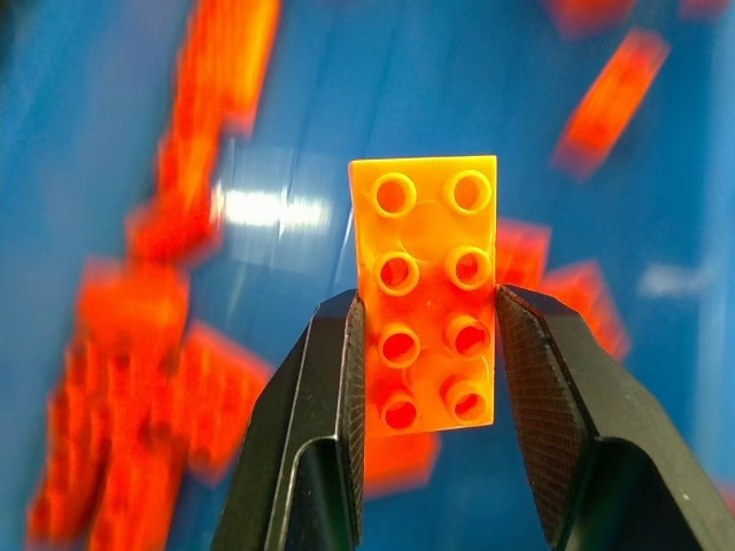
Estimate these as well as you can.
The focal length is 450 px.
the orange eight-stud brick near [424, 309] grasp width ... 0.028 meters
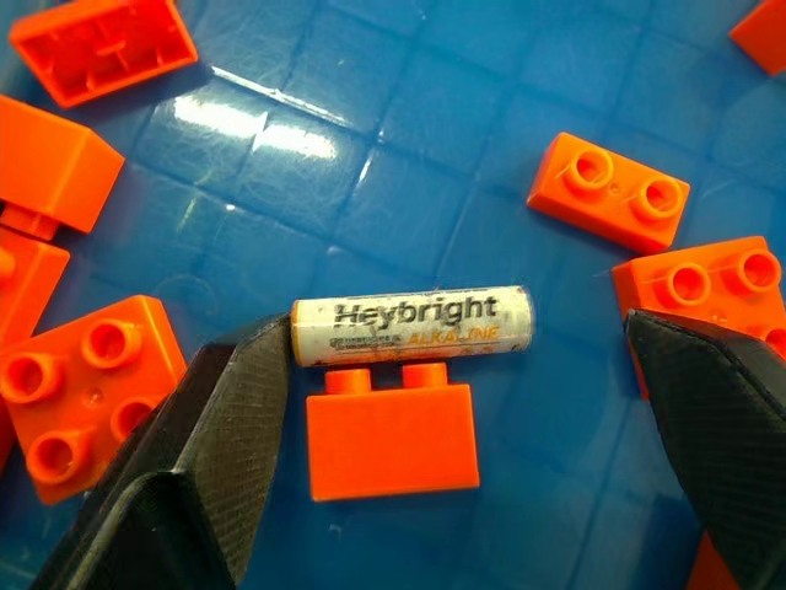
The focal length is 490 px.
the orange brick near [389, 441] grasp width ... 0.019 meters
